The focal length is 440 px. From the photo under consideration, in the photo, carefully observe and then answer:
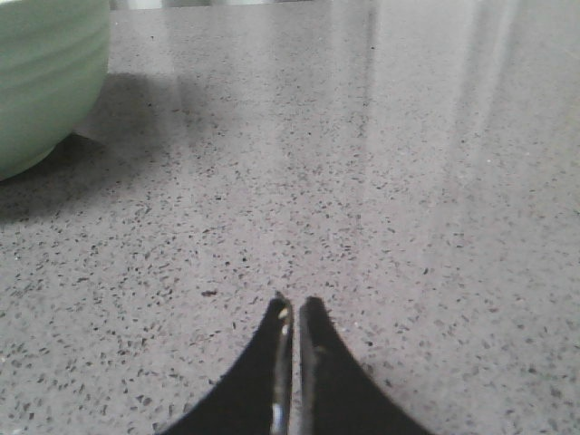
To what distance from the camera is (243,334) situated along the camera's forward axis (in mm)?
161

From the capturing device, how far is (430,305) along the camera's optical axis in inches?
6.69

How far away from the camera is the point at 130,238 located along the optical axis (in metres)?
0.20

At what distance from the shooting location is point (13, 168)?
230mm

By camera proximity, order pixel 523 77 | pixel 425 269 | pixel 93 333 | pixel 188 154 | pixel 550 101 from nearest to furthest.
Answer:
pixel 93 333, pixel 425 269, pixel 188 154, pixel 550 101, pixel 523 77

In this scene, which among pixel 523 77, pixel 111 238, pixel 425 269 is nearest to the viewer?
pixel 425 269

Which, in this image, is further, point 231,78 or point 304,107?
point 231,78

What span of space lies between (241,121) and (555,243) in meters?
0.20

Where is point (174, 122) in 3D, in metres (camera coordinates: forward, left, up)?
(0.301, 0.081, 0.058)

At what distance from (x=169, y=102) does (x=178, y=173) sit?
10.0cm

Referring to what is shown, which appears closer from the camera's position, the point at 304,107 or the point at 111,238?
the point at 111,238

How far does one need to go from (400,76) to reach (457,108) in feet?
0.23

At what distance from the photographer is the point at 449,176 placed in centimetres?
24.1

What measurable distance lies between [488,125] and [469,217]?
0.333ft

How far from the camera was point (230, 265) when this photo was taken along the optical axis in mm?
189

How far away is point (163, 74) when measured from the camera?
0.37m

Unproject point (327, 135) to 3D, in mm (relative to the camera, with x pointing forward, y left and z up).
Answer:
(281, -22, 46)

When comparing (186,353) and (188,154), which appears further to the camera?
(188,154)

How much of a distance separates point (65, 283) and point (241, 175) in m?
0.10

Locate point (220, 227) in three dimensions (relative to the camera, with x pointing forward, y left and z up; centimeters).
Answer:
(21.0, 3.5, -0.9)

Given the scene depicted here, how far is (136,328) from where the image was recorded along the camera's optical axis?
164mm

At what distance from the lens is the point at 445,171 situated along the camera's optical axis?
244mm

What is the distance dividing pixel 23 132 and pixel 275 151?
0.13 m
